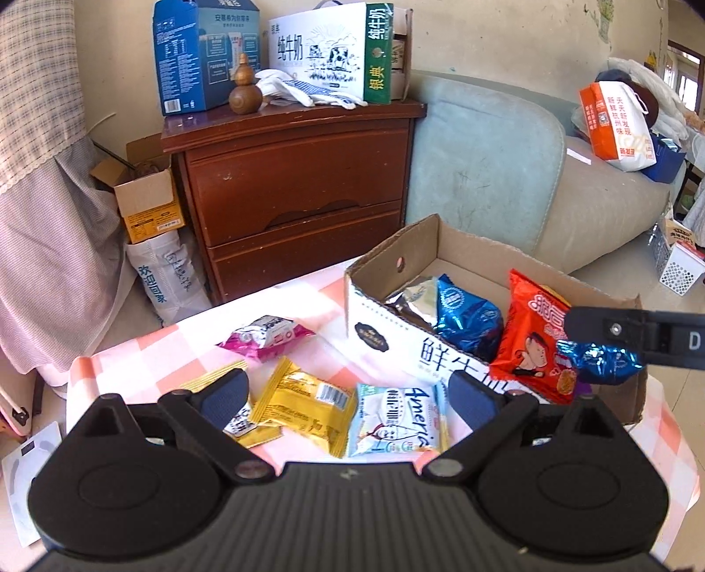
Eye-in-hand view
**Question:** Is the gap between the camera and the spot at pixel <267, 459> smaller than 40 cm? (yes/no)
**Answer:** Yes.

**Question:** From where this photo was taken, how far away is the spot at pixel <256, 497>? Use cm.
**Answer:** 5.1 cm.

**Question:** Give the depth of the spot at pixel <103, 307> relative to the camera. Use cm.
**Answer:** 53.4 cm.

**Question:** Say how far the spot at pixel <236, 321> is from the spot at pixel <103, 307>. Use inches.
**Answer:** 16.1 in.

